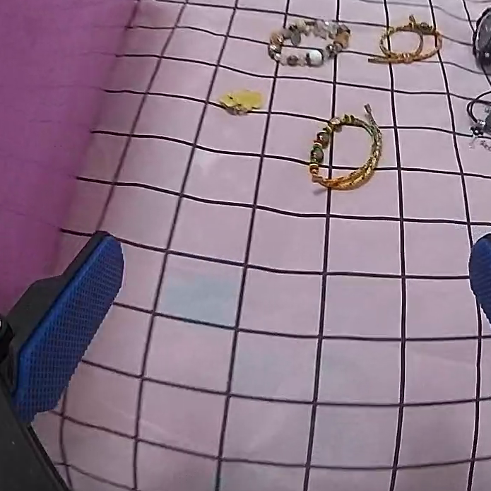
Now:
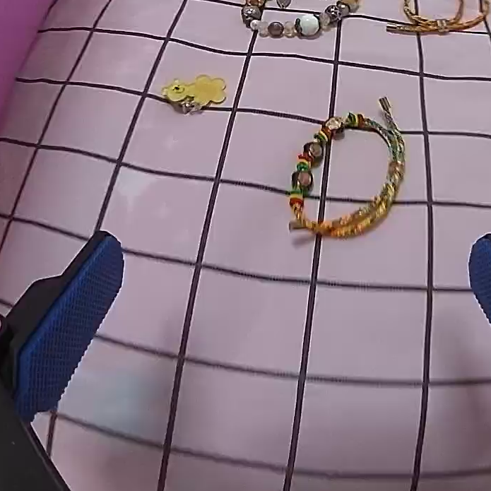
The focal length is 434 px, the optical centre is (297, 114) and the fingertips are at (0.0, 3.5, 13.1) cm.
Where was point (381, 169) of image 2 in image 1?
[367, 148]
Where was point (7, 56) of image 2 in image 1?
[93, 73]
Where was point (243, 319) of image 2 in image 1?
[284, 239]
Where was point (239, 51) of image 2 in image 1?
[268, 75]
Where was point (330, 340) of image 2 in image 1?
[338, 249]
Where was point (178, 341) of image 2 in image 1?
[243, 255]
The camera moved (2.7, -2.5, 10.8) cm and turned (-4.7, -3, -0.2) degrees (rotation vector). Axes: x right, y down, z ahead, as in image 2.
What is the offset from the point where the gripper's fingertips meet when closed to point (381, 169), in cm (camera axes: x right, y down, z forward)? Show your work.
Same point in image 1: (367, 148)
Lens distortion: small
Without the rotation = (367, 148) rotated by (4.7, 3, 0.2) degrees = (390, 113)
Disparity in y = 113 − 169 = -56 px
Pixels from centre = 113 − 114 = -1 px
Depth = (focal length × move down − pixels from centre × move ahead) / disparity = (434 × (-2.5) − (-1) × 10.8) / (-56) = (-1085 − (-10.8)) / (-56) = -1074.2 / (-56) = 19.2 cm
Right of the camera = (x − centre x) × depth / focal length = (381 − 297) × 19.2 / 434 = 3.7 cm
Down from the camera = (y − centre y) × depth / focal length = (169 − 114) × 19.2 / 434 = 2.4 cm
From the fingertips = (right, down, depth) − fingertips = (3.7, 2.4, 19.2) − (0.0, 3.5, 13.1) = (3.7, -1.1, 6.1) cm
If I closed now, would that point be between the fingertips? no
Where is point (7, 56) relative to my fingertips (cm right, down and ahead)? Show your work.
Same point in image 1: (93, 73)
Lens distortion: too large to triangulate
Estimated depth ≈ 19.7 cm
Right of the camera ≈ -15.9 cm
Down from the camera ≈ -3.2 cm
From the fingertips = (right, down, depth) − fingertips = (-15.9, -3.2, 19.7) − (0.0, 3.5, 13.1) = (-15.9, -6.7, 6.6) cm
If I closed now, would that point be between the fingertips? no
